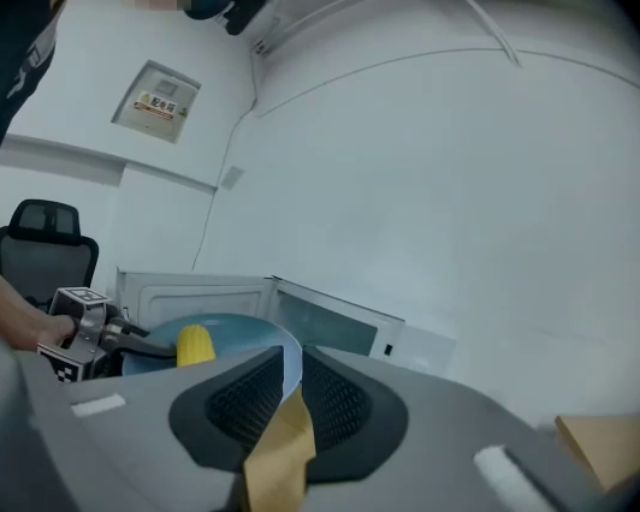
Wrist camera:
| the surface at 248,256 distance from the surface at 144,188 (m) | 0.891 |
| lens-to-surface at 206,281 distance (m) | 0.304 |
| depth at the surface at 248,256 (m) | 1.011 |
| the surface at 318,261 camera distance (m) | 0.769 |
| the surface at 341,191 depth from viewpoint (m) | 0.763 |
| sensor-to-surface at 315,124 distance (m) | 0.908 |
